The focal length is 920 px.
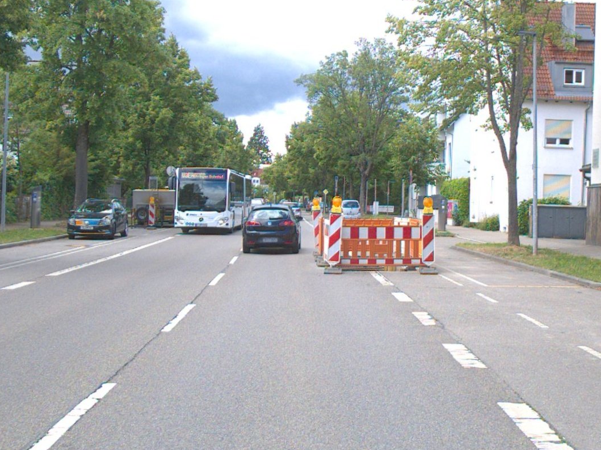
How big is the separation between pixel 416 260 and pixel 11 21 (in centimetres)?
1021

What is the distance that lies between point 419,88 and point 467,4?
2.86 m

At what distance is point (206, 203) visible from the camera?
42.6 metres

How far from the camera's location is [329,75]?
258 feet

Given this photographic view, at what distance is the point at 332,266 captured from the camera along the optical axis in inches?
892

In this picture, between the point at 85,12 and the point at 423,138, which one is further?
the point at 423,138

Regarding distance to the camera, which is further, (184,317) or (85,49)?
(85,49)

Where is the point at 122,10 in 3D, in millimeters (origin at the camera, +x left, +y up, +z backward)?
(8148, 9409, -42300)

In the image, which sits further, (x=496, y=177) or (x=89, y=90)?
(x=496, y=177)

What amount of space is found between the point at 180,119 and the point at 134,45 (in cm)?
1545

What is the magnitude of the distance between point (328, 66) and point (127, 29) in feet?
125

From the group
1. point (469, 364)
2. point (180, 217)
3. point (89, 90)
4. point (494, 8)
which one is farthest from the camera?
point (180, 217)

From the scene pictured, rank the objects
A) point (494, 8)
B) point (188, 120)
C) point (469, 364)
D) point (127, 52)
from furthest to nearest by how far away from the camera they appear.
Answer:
point (188, 120) → point (127, 52) → point (494, 8) → point (469, 364)

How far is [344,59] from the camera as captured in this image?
78.8m

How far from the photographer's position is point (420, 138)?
4973cm

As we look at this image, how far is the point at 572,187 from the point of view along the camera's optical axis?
46.4m

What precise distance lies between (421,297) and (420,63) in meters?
12.5

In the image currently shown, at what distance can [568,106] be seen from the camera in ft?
152

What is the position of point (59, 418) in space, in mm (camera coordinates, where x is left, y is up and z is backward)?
(1724, -1320, -6677)

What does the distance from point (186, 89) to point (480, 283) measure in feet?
147

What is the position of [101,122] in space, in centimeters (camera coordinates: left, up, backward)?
(984, 485, -4572)

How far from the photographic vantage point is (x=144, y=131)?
59.3 metres

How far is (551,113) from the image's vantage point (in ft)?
152
